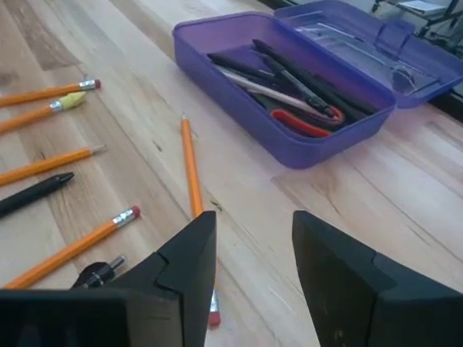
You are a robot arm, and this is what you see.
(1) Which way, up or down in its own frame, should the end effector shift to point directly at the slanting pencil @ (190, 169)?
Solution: down
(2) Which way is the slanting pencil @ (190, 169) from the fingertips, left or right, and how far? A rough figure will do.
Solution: left 4 cm
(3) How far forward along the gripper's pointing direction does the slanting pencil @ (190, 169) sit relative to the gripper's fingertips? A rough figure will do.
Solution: 15 cm
